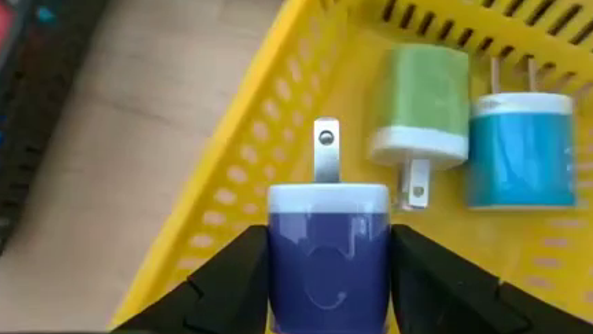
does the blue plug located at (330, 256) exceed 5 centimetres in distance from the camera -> yes
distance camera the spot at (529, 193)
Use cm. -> 13.6
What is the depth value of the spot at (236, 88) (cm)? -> 17.7
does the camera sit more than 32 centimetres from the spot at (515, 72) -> no
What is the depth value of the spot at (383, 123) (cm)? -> 14.7
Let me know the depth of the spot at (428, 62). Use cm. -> 14.3
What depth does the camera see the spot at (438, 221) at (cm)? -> 16.1
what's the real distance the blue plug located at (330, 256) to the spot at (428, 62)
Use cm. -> 7.6
